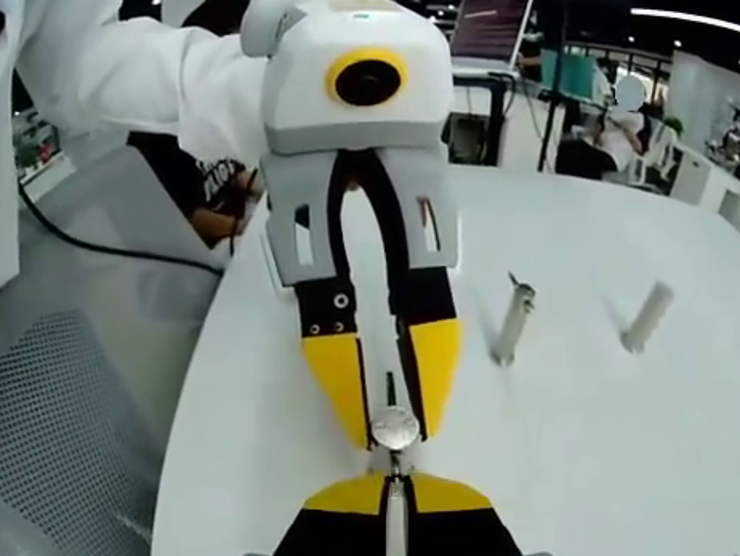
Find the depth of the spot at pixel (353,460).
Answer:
~17.0 cm
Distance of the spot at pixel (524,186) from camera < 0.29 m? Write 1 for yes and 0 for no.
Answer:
0
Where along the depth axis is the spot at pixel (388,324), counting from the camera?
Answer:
~25.7 cm
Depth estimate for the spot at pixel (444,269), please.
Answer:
~13.5 cm
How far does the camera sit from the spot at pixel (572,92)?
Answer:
~138.3 cm
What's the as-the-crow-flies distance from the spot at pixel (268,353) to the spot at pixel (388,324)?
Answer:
~9.3 cm
